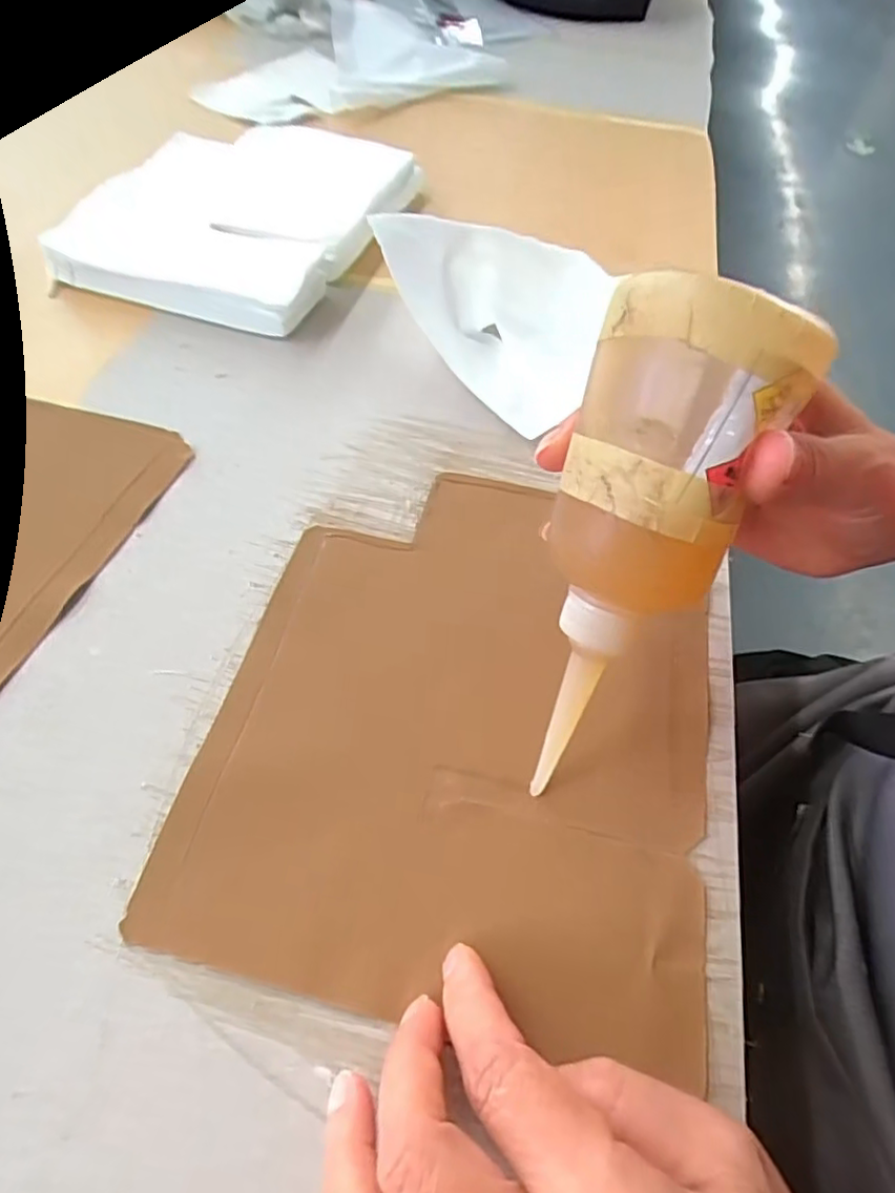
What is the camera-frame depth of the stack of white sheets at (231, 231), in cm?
47.3
